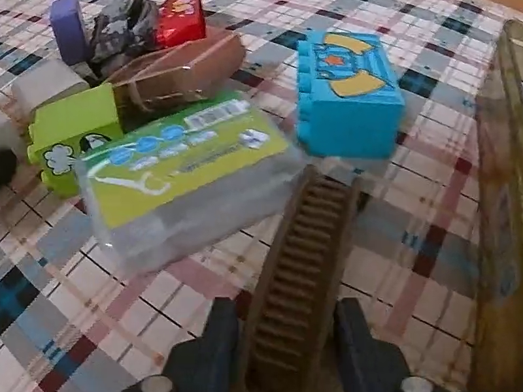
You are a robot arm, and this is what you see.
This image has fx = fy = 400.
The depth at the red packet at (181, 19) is 198 millimeters.
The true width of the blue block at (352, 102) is 44 millimeters.
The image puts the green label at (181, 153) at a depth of 142 millimeters.
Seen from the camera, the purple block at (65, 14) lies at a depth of 207 millimeters.
